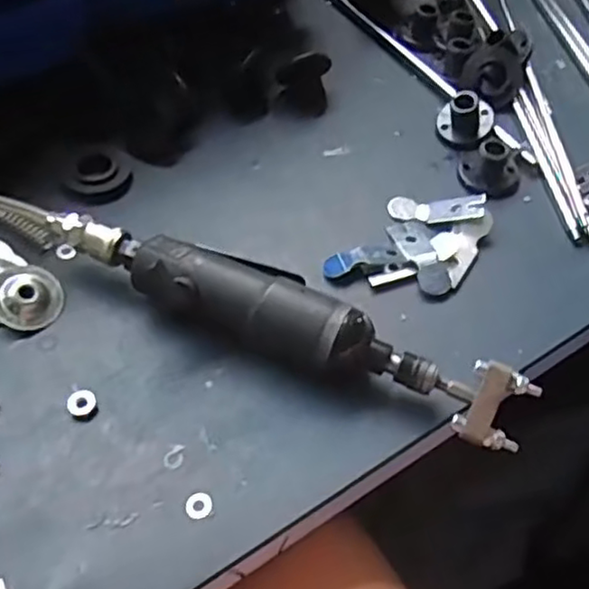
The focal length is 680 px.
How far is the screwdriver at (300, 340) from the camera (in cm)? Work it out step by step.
Edges: (47, 220), (495, 414)
Real size parallel to the image plane ≈ 27.2 cm
Size in the image = √((495 − 47)² + (414 − 220)²) = 488 px
Depth = focal length × real size ÷ size in the image = 680 × 27.2 ÷ 488 = 37.9 cm
